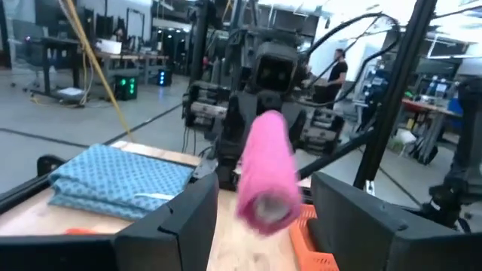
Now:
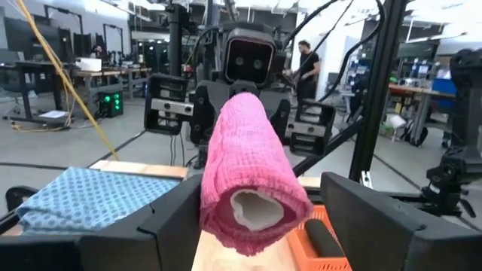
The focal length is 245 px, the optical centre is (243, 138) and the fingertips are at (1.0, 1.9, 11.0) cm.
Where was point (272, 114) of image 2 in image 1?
[291, 124]
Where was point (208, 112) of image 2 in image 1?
[238, 118]
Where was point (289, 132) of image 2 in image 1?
[304, 136]
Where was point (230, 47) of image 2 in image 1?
[259, 61]
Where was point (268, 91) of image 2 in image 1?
[290, 102]
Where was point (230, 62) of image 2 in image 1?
[258, 74]
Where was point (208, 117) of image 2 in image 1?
[238, 122]
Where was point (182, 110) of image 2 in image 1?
[216, 113]
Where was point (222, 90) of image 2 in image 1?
[251, 99]
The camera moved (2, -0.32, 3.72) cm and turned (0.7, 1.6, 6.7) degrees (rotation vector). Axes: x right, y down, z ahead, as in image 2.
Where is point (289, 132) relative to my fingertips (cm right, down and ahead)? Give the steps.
In image 1: (304, 136)
Lens distortion: small
Without the rotation = (304, 136) rotated by (-0.7, -1.6, -6.7) degrees = (296, 132)
Parallax in x = 296 − 289 = 7 px, too small to triangulate
Estimated depth ≈ 25.6 cm
Right of the camera ≈ 4.9 cm
Down from the camera ≈ -0.5 cm
Offset = (right, down, depth) − fingertips = (4.9, -0.5, 25.6) − (1.0, 1.9, 11.0) = (3.9, -2.4, 14.6) cm
Would closing now pinch that exact spot? no
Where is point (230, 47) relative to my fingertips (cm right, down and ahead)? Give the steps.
In image 1: (259, 61)
Lens distortion: small, but the parallax is too slight for a reliable depth
Estimated depth ≈ 23.9 cm
Right of the camera = (x − centre x) × depth / focal length = (230 − 243) × 23.9 / 245 = -1.3 cm
Down from the camera = (y − centre y) × depth / focal length = (47 − 138) × 23.9 / 245 = -8.9 cm
Offset = (right, down, depth) − fingertips = (-1.3, -8.9, 23.9) − (1.0, 1.9, 11.0) = (-2.3, -10.8, 12.9) cm
Would closing now pinch that exact spot? no
